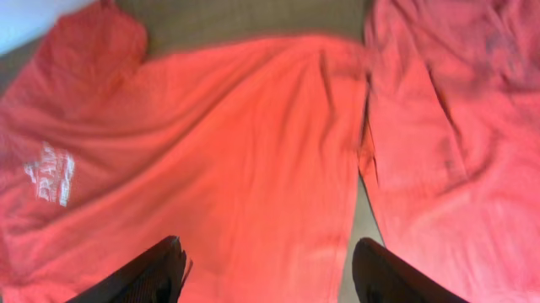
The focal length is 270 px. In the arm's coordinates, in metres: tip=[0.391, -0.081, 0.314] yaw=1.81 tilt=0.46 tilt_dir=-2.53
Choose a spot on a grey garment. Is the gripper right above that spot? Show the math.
Grey garment: pixel (201, 23)
Where the gripper would land: (306, 173)
Error right in the image ≈ -0.170 m
Error up in the image ≈ 0.236 m
Image right, in the arm's axes = (cos(yaw), sin(yaw)) = (cos(1.81), sin(1.81)) = (-0.237, 0.972)
Image up, in the arm's axes = (-sin(yaw), cos(yaw)) = (-0.972, -0.237)
Move = error right · image right + error up · image up = -0.170 · (-0.237, 0.972) + 0.236 · (-0.972, -0.237) = (-0.189, -0.221) m
New position = tip + move = (0.391, -0.081) + (-0.189, -0.221) = (0.202, -0.302) m
Distance to move = √((-0.189)² + (-0.221)²) = 0.291 m
Lined up (within 0.02 m)? 0.291 ≥ 0.02, so no
